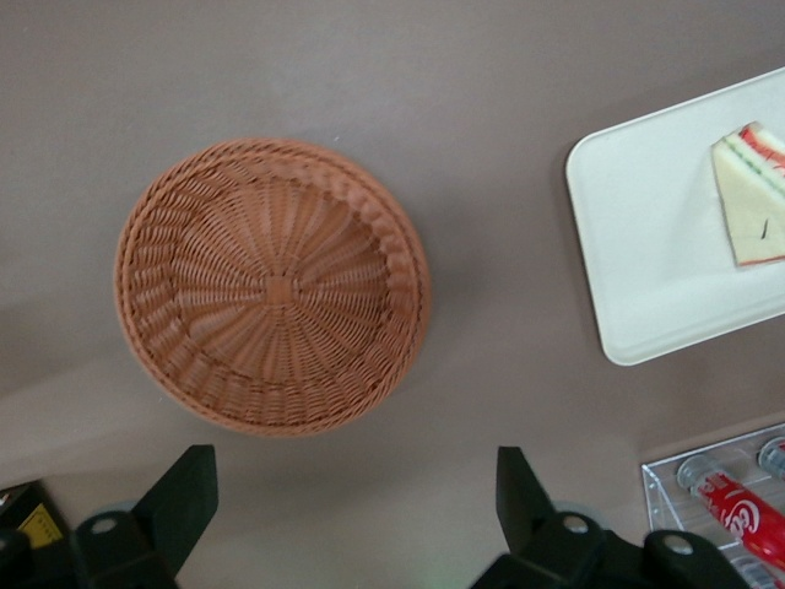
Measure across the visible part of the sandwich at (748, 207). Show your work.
Real size ≈ 14.5 cm
Edge pixels: (748, 124), (748, 264)
Size in the image = 264 - 124 = 140 px
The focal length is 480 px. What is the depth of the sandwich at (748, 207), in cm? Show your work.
Depth = focal length * real size / size in the image = 480 * 14.5 / 140 = 49.7 cm
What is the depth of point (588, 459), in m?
0.596
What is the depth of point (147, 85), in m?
0.435
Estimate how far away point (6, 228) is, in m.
0.463
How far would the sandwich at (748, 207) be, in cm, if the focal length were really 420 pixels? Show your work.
Depth = focal length * real size / size in the image = 420 * 14.5 / 140 = 43.5 cm
